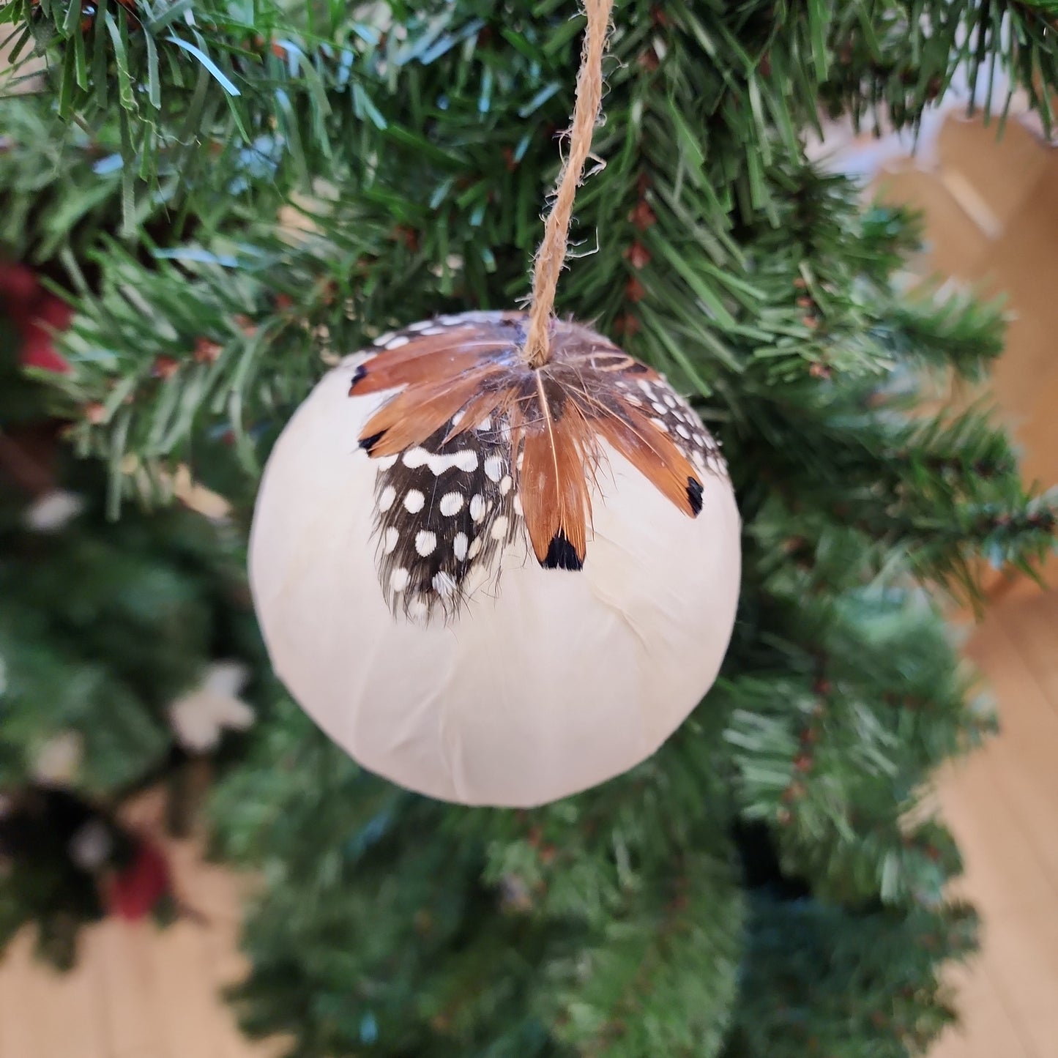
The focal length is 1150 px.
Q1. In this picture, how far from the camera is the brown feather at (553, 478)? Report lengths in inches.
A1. about 7 in

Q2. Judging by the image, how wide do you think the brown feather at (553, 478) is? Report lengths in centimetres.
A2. about 1 cm

